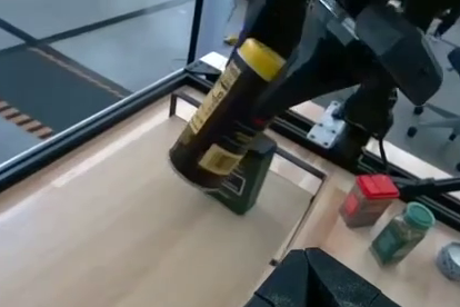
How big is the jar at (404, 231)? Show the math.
Actual size ≈ 10.9 cm
Opposite edges: (378, 258), (427, 209)
Size in the image = √((427 − 378)² + (258 − 209)²) = 69 px
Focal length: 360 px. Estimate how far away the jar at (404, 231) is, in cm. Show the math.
Distance = focal length × actual size / size in the image = 360 × 10.9 / 69 = 56.9 cm
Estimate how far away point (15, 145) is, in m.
1.49
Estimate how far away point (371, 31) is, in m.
0.17
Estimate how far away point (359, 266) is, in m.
0.56
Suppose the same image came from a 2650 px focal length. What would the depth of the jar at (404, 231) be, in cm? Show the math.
Distance = focal length × actual size / size in the image = 2650 × 10.9 / 69 = 418.6 cm
